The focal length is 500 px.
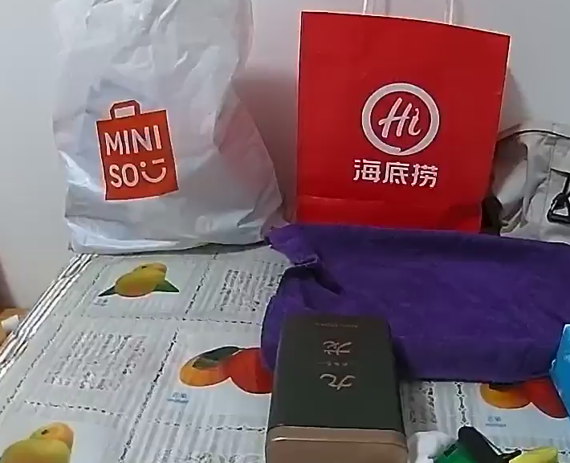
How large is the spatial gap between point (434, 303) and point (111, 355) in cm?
31.1

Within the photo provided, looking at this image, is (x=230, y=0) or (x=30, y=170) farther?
(x=30, y=170)

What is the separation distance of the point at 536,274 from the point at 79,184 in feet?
1.748

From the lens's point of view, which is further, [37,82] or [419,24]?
[37,82]

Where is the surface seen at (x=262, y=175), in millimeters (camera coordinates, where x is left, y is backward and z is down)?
(27, -567, -65)

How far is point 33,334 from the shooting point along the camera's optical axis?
1.434 ft

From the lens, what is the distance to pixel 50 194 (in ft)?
2.399

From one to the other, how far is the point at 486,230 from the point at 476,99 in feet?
0.728

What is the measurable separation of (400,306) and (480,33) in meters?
0.318

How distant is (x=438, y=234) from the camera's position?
0.548 meters

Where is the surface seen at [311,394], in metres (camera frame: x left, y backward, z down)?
(-0.015, -0.277, 0.095)

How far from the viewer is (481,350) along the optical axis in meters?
0.359

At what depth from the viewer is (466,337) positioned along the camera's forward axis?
1.198ft

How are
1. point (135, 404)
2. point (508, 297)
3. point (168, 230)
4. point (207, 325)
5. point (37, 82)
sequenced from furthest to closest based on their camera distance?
point (37, 82) → point (168, 230) → point (508, 297) → point (207, 325) → point (135, 404)

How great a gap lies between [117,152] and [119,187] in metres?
0.038

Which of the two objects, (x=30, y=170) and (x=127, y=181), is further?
(x=30, y=170)

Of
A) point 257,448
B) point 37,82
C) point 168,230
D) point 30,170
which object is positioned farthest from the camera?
point 30,170

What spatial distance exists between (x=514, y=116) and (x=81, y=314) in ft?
1.984

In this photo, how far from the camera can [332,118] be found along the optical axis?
55.0cm

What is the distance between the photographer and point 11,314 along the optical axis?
786 millimetres

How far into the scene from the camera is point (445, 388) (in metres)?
0.364

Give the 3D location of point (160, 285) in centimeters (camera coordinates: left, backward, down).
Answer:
(13.0, -50.6, 5.2)

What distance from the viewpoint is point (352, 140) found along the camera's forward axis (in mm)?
556
